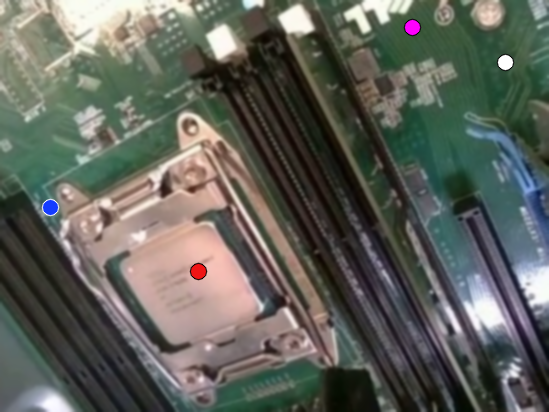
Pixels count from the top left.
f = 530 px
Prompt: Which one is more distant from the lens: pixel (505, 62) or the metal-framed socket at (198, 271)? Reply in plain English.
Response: The metal-framed socket at (198, 271), it's more distant.

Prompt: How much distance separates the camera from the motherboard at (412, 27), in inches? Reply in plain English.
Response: That's 5.8 in.

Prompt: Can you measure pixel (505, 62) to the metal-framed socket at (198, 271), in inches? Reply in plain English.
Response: Best guess: 4.6 in.

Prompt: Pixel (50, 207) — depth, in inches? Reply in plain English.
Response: Approximately 7.9 in.

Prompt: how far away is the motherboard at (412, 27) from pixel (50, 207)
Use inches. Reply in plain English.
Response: About 5.6 in, straight-line.

